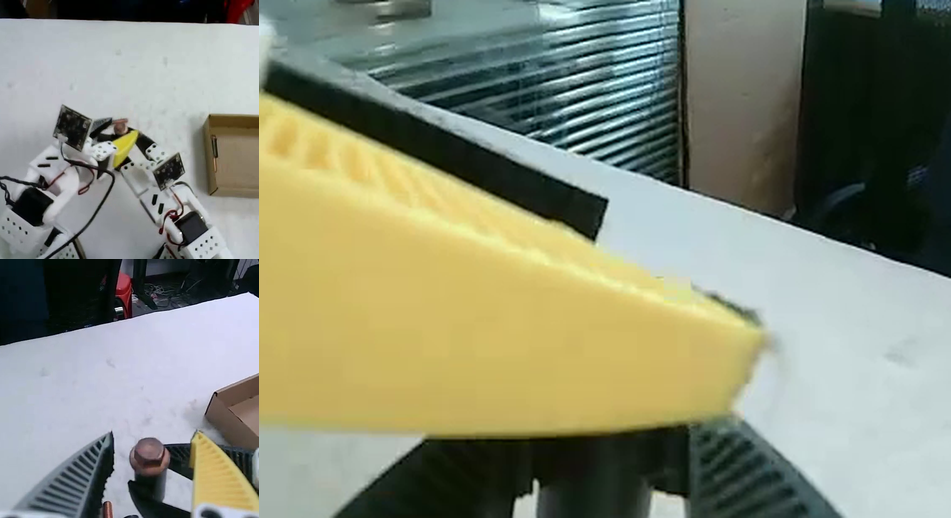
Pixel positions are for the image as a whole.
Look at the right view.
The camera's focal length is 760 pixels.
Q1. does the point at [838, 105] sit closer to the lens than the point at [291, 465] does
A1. No

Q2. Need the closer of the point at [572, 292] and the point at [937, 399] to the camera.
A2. The point at [572, 292]

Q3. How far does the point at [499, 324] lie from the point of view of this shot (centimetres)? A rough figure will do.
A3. 8 cm

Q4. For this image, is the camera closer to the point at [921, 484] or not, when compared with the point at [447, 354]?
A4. No

